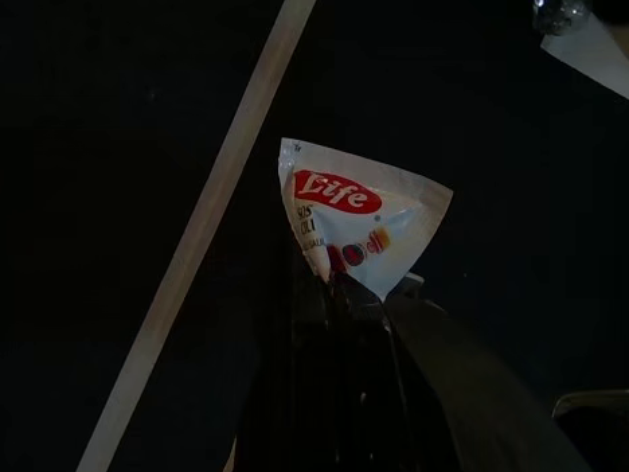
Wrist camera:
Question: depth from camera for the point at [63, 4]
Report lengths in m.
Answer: Around 0.490 m

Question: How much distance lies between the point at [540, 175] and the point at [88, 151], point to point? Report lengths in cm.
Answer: Around 47.8 cm

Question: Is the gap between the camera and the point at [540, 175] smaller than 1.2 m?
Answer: Yes

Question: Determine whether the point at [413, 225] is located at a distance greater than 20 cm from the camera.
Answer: No

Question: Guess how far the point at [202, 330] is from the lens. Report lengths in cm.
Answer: Around 54.1 cm

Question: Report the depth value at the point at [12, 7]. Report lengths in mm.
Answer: Around 479 mm

